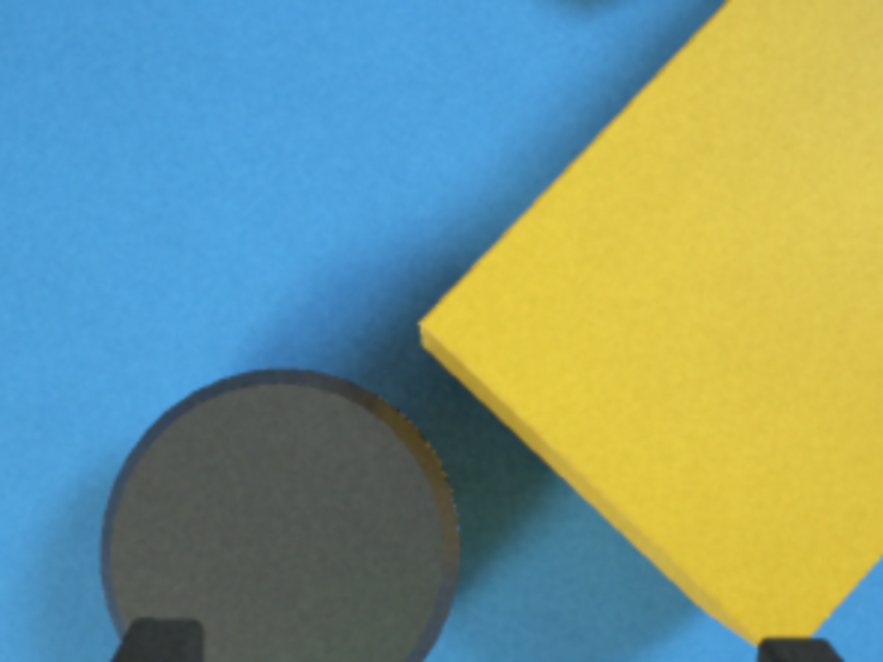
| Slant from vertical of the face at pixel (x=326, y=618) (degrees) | 90 |
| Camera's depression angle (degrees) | 84 |
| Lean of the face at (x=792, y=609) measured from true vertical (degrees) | 90 |
